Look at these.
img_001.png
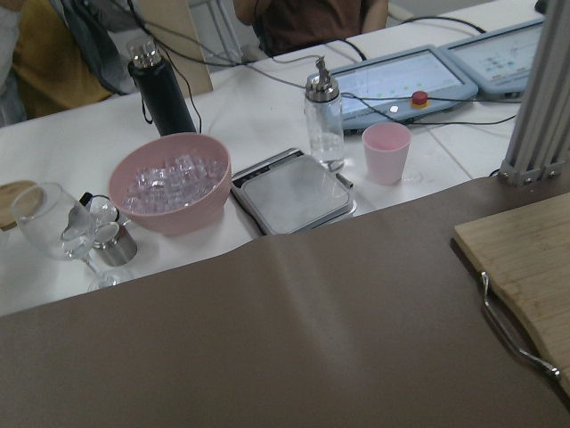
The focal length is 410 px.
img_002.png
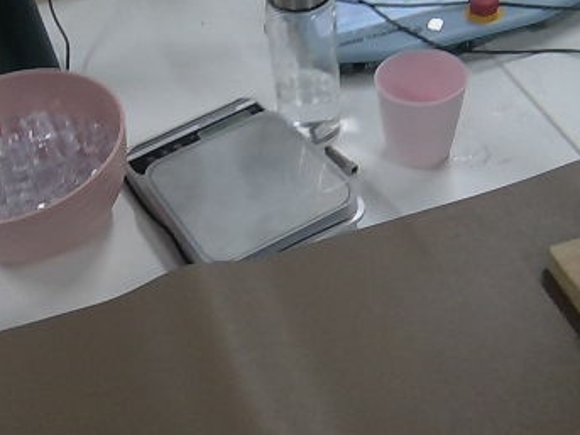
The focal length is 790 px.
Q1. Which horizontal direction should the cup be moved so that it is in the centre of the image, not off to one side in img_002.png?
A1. Left

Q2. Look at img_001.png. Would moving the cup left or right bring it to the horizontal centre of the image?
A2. Left

